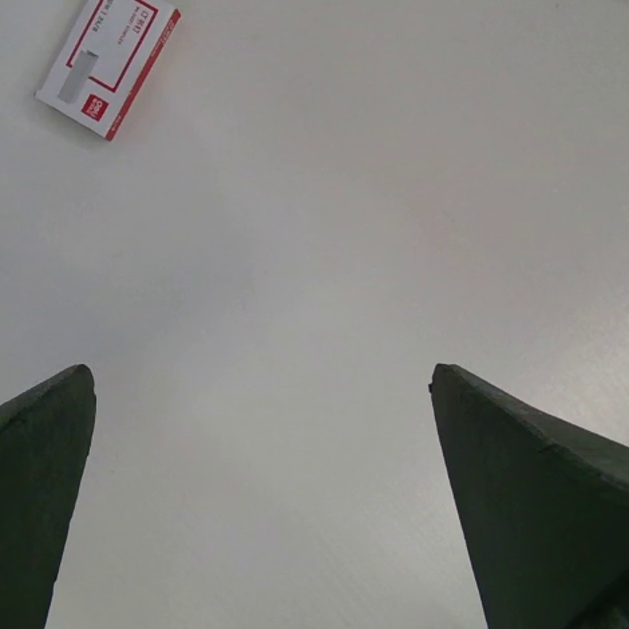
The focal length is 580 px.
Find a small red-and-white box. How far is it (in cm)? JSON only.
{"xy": [126, 20], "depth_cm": 26.7}
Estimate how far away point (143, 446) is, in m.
0.285
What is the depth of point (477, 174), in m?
0.265
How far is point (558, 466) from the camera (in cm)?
8.6
